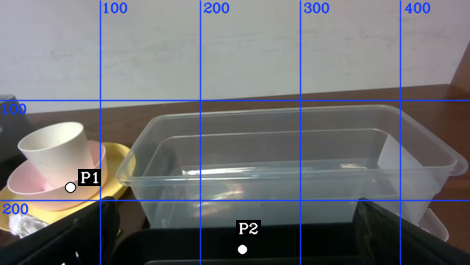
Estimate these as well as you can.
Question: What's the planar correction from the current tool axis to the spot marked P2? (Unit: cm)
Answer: Right: 0.9cm; down: 13.7cm.

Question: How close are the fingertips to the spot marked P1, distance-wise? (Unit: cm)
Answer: 29.4cm.

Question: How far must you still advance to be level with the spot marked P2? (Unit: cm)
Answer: 9.7cm.

